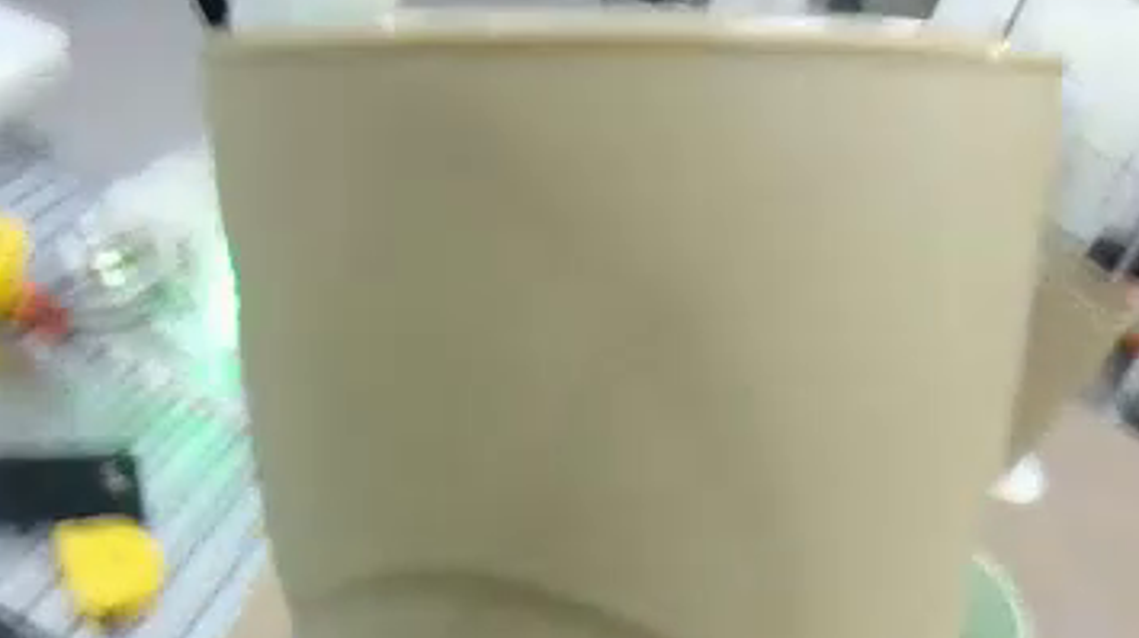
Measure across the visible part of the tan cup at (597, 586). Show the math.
True size ~ 5.7 cm
Edges: (283, 586), (960, 586)
Apparent size = 960 - 283 = 677 px
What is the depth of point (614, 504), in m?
0.079
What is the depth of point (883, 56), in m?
0.066
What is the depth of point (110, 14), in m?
2.899
